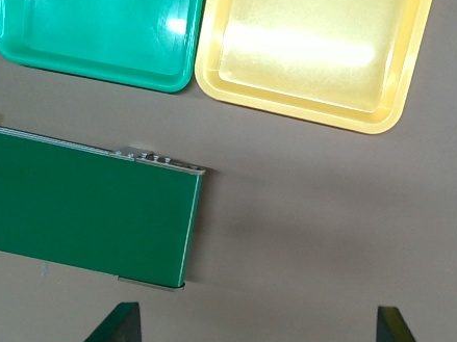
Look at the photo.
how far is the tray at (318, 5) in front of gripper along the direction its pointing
The tray at (318, 5): 14.7 inches.

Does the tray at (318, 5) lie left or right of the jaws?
It's right for the tray at (318, 5).

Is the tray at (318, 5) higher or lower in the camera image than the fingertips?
In the camera image, the tray at (318, 5) appears higher than the fingertips.

